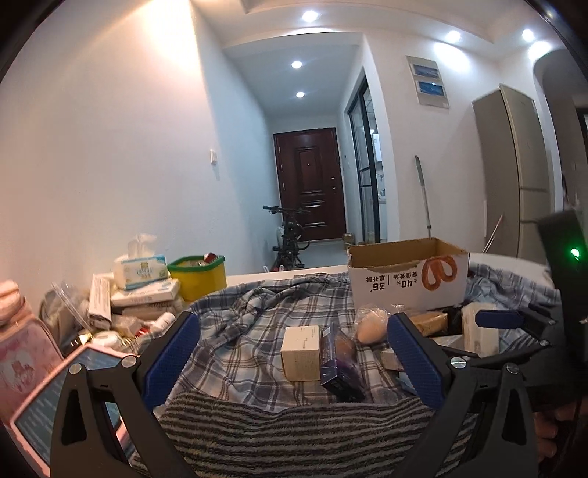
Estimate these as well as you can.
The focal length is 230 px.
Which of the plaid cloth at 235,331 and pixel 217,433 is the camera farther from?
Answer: The plaid cloth at 235,331
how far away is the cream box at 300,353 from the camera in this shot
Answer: 22.6 cm
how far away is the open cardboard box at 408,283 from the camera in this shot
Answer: 32.4 cm
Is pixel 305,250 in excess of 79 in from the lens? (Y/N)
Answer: Y
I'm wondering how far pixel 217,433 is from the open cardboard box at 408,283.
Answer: 32.7 cm
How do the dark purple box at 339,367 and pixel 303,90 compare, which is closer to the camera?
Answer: The dark purple box at 339,367
